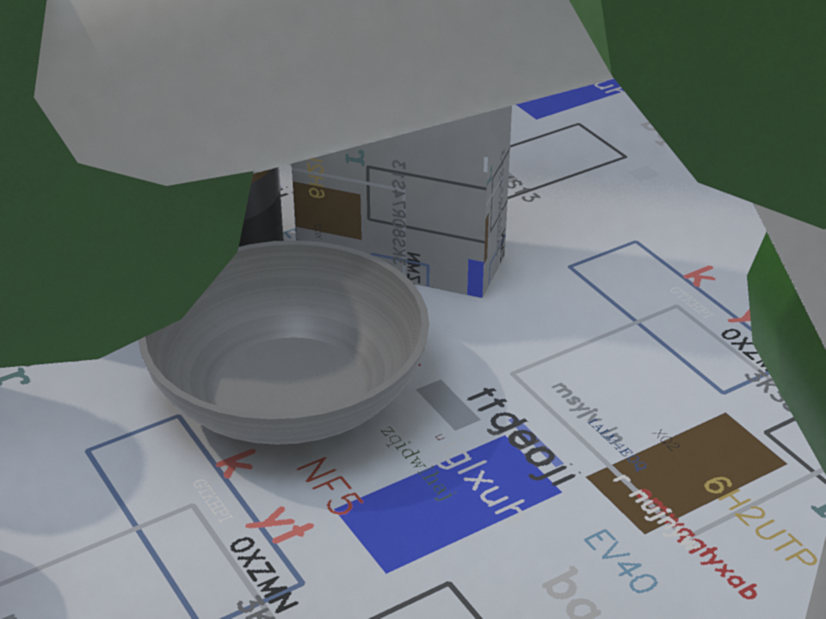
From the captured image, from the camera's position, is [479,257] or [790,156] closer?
[790,156]

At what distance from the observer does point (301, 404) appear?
1.921 feet

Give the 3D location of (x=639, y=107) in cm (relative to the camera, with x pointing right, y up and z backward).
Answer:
(2.8, 2.5, -17.4)

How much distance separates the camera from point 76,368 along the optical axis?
0.610m

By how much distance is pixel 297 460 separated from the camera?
1.854 feet

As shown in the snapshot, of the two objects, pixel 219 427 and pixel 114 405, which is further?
pixel 114 405

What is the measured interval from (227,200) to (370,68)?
68 millimetres

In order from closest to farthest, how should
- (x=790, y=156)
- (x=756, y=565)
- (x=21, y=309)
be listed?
(x=790, y=156) < (x=21, y=309) < (x=756, y=565)

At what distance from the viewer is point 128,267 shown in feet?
0.968

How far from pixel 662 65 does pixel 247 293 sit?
18.21 inches

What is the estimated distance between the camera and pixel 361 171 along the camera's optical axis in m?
0.630

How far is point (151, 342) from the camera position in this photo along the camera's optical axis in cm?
57.8

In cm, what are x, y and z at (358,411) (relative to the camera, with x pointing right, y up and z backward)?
(-2.1, -3.8, -54.1)

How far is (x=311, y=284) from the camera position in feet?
2.050

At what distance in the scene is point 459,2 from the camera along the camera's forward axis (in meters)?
0.214

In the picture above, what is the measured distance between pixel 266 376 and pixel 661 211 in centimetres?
22.7

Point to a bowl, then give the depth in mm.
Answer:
(292, 343), 617 mm

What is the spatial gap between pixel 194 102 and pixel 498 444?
0.340 m
